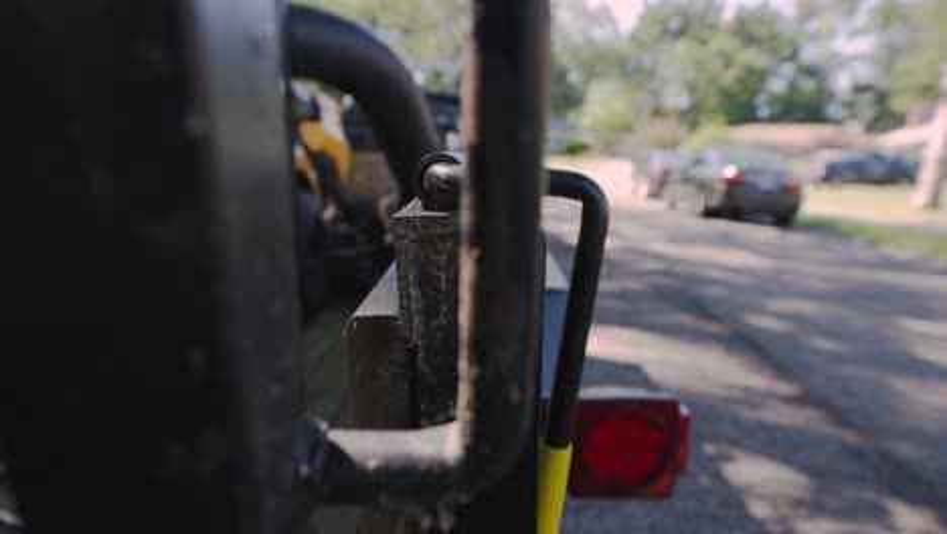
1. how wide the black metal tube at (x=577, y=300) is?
Around 1.7 cm
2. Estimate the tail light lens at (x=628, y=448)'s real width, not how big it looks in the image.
Around 13.1 cm
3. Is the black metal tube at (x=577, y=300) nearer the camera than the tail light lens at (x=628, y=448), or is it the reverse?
The black metal tube
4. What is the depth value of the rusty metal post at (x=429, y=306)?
Around 47.4 cm
